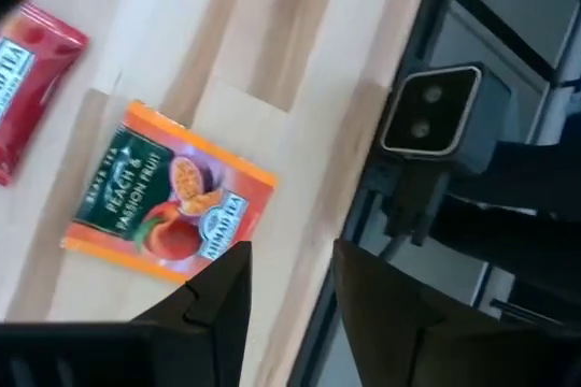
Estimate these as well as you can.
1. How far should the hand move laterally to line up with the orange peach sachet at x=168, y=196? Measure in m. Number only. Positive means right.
-0.052
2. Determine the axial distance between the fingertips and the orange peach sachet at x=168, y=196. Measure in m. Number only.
0.048
